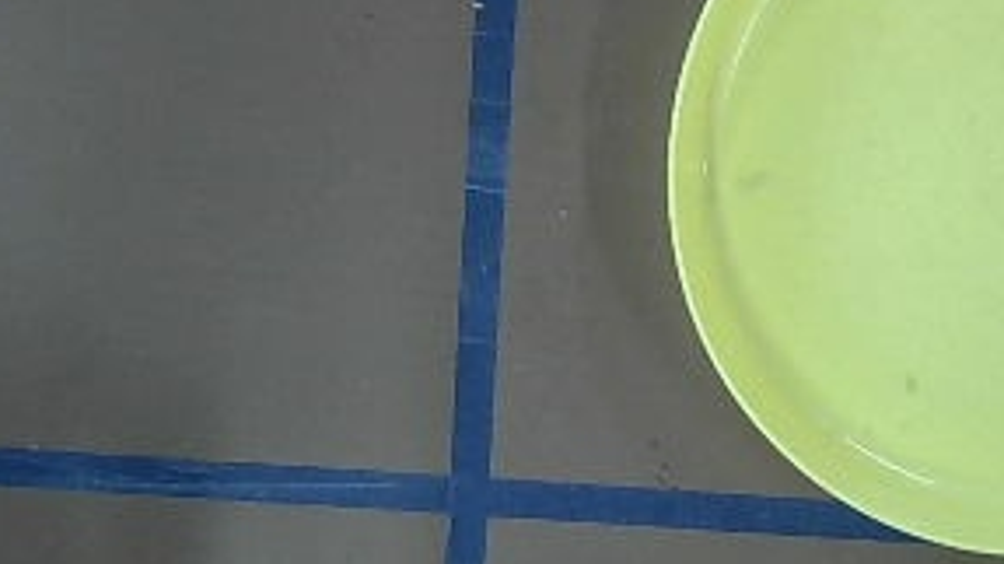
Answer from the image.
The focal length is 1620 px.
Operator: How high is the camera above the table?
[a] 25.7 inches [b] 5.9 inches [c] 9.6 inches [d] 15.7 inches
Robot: d
